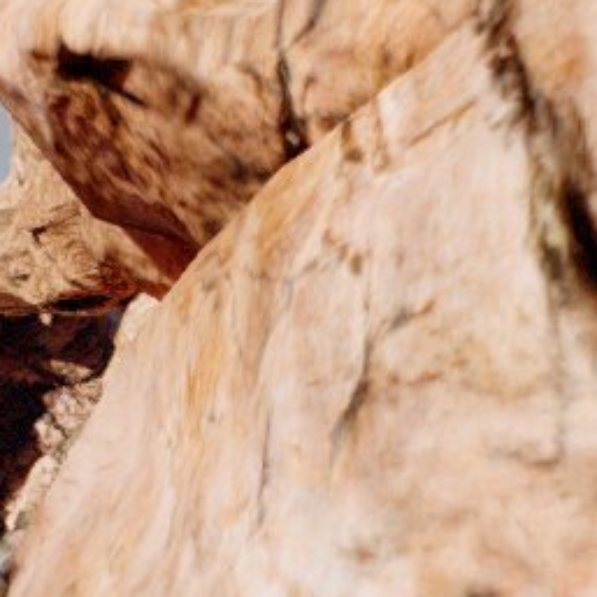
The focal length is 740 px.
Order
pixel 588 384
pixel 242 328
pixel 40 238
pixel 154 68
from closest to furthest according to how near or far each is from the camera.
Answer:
pixel 588 384 → pixel 242 328 → pixel 154 68 → pixel 40 238

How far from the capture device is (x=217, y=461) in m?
7.39

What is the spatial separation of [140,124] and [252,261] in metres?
3.73

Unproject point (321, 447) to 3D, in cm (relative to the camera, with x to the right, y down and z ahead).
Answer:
(17, 121, 595)

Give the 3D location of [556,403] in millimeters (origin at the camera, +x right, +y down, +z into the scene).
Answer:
(1526, 642, 4569)

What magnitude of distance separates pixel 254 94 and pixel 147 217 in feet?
18.7

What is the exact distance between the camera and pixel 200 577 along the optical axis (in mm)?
6553

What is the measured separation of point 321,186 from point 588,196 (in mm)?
3621

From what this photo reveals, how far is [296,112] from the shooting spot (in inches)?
348

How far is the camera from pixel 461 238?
5442 millimetres

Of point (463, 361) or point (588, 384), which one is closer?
point (588, 384)

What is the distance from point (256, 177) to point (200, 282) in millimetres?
1617

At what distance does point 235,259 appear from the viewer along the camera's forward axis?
890 cm

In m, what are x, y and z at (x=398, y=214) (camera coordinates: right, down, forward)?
(0.78, -0.66, 6.20)

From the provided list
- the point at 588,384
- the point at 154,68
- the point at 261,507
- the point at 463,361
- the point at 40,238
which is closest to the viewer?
the point at 588,384

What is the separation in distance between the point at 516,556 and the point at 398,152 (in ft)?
11.8

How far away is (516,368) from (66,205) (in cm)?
6885

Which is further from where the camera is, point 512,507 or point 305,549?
point 305,549

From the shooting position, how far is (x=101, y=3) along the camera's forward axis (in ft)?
35.1

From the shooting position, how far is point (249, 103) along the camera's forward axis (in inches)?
358

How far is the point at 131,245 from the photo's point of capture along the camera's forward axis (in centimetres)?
2429

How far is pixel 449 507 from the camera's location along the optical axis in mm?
4979

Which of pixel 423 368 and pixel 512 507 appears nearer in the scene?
pixel 512 507
